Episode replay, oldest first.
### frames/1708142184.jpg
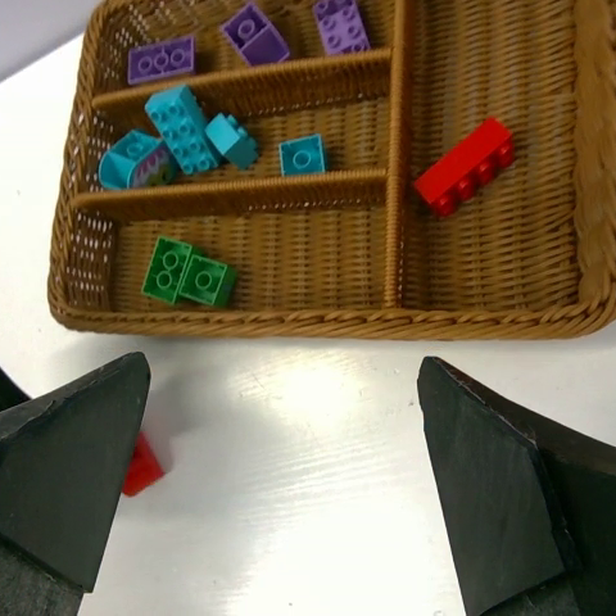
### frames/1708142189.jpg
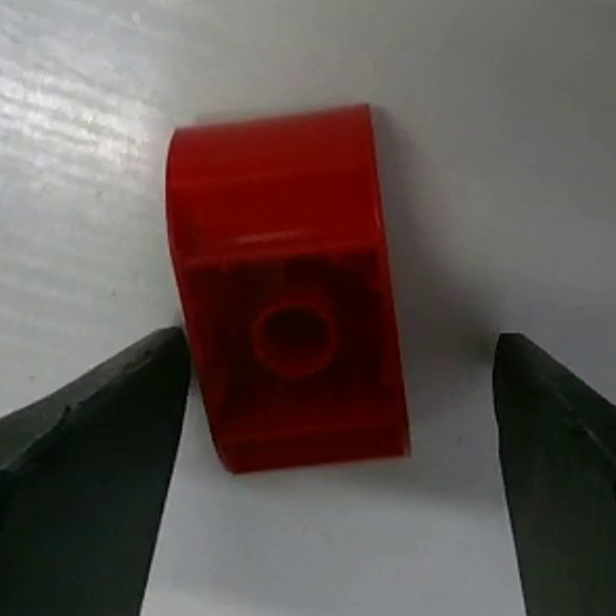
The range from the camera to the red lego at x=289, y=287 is 12.4 centimeters.
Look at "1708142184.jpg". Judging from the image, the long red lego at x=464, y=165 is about 6.6 centimeters long.
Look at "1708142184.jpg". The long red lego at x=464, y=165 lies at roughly 31.4 centimeters from the camera.
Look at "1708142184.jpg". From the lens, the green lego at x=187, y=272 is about 37.6 centimeters away.
